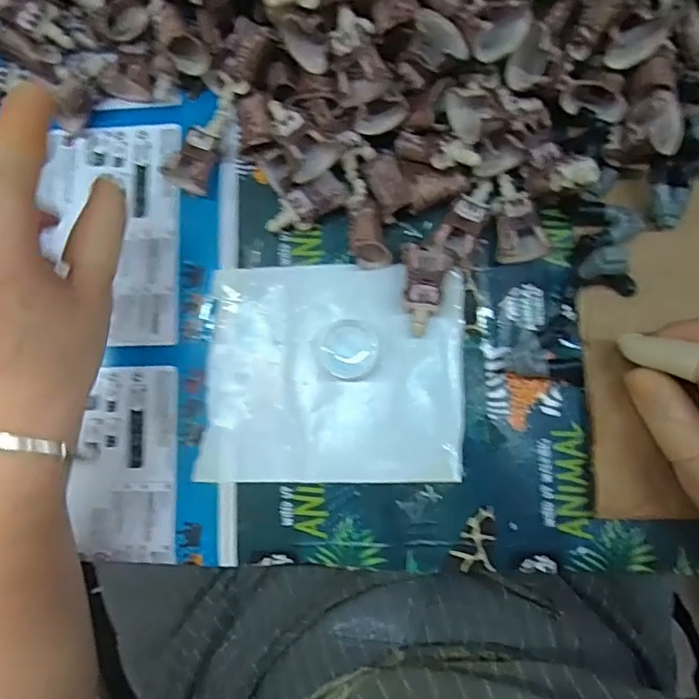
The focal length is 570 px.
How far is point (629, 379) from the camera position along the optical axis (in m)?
0.294

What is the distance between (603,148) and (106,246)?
0.260 meters

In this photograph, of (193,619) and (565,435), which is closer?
(565,435)

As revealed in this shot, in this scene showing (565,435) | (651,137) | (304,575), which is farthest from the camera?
(304,575)

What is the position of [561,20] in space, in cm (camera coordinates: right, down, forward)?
(10.7, -16.6, 29.0)

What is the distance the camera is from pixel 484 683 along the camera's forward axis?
0.249 m

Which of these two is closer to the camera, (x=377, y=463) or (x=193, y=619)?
(x=377, y=463)

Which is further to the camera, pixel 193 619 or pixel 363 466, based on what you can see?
pixel 193 619

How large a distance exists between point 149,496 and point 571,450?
0.236 m

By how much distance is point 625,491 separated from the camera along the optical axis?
30.0cm

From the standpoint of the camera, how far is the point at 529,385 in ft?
1.042

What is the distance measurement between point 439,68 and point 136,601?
16.23 inches

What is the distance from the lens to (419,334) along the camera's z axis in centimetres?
31.7

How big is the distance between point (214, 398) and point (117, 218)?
0.360ft

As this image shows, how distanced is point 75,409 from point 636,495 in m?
0.281

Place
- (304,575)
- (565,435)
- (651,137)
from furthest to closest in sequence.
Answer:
(304,575)
(565,435)
(651,137)

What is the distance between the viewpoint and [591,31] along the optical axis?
0.296 m

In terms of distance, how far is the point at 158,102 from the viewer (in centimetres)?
34.1

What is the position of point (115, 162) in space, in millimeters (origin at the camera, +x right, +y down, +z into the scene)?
(-141, -113, 346)

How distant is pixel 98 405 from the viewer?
331mm

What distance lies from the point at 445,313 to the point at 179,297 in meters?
0.155

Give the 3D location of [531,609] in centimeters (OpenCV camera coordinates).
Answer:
(11.5, 16.4, 36.2)

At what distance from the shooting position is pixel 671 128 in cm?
28.5
